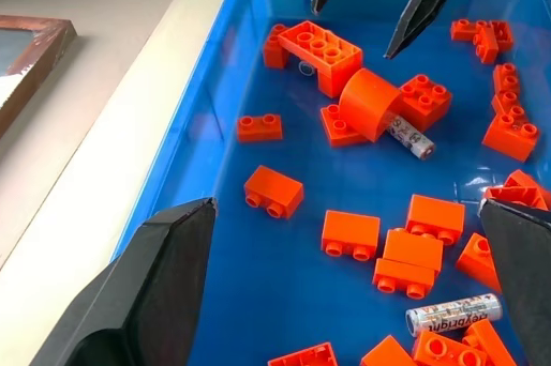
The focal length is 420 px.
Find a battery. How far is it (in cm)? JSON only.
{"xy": [458, 314], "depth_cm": 19.8}
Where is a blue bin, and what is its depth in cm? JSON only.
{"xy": [279, 298], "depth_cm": 21.4}
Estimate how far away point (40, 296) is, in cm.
21.9
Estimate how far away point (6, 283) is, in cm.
22.3
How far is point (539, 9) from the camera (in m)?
0.294
